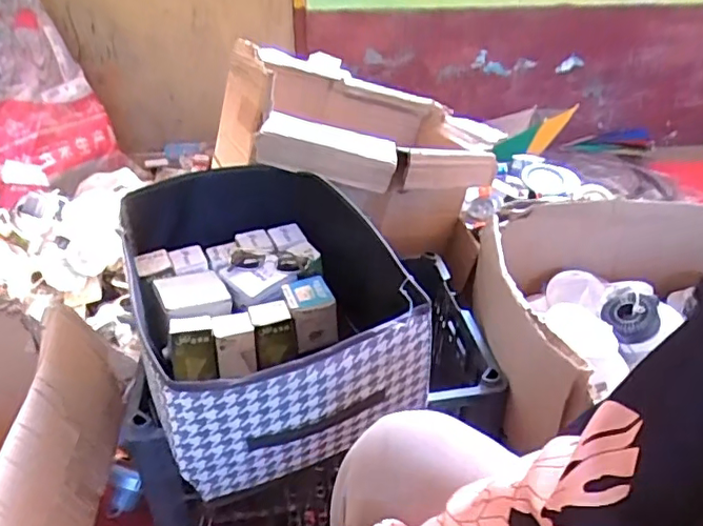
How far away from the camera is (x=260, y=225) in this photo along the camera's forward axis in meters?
0.983

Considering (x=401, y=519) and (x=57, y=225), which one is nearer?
(x=401, y=519)

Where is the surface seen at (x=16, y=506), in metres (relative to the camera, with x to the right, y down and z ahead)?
(-0.323, 0.235, 0.566)

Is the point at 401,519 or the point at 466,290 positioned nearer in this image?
the point at 401,519

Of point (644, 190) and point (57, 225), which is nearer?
point (57, 225)

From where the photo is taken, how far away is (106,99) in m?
2.502

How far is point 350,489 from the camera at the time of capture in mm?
442

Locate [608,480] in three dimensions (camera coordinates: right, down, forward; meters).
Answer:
(0.111, 0.094, 0.254)

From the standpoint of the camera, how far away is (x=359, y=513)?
1.414ft

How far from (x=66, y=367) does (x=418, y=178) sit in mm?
611

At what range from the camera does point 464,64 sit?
6.930 feet

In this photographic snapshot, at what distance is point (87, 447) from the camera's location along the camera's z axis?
0.707 m

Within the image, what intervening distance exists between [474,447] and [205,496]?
33.1cm

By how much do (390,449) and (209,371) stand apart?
0.392 m

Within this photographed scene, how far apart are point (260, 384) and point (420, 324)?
0.182 metres

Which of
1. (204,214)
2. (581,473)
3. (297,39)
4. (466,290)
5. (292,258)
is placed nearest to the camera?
(581,473)

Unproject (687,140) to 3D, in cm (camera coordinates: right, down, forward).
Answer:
(123.4, -45.0, 215.3)

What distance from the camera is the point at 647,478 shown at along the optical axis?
241 millimetres

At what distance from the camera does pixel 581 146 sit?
2088 mm

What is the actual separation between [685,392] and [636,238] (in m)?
0.880

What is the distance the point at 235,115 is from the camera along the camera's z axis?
1117 mm

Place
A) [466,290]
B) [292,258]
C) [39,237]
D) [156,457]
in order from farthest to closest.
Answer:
[39,237], [466,290], [292,258], [156,457]

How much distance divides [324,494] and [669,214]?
2.429ft
